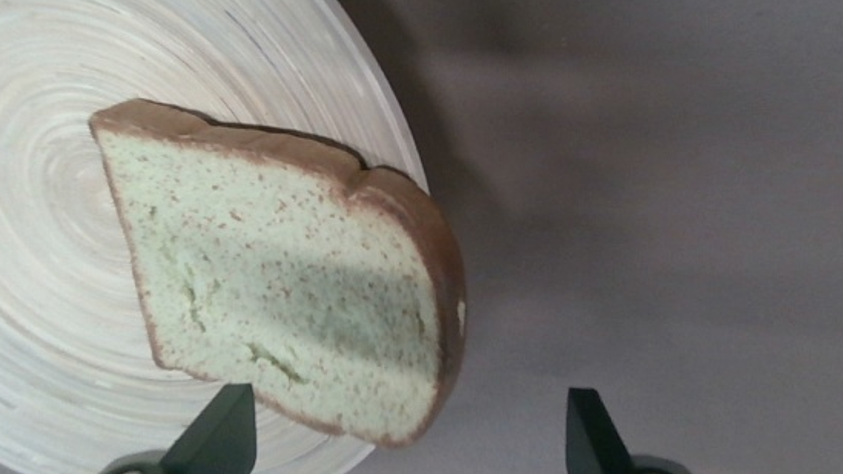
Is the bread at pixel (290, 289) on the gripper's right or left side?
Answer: Left.
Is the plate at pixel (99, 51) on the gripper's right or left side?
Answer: Left.
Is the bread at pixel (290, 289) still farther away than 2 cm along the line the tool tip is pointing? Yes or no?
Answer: Yes.
